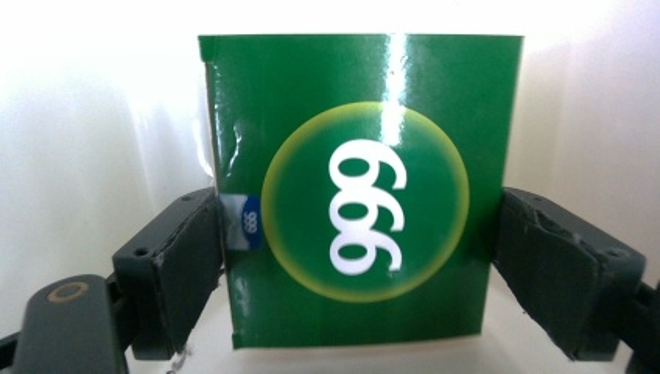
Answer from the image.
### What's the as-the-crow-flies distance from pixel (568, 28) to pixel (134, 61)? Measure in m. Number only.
0.199

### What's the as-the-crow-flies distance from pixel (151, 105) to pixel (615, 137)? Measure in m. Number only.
0.232

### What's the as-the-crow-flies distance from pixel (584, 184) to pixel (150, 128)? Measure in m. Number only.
0.224

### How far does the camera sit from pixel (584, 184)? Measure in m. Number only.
0.184

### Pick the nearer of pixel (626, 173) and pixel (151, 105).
pixel (151, 105)

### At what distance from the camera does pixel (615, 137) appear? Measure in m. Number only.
0.177

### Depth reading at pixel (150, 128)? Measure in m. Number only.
0.153

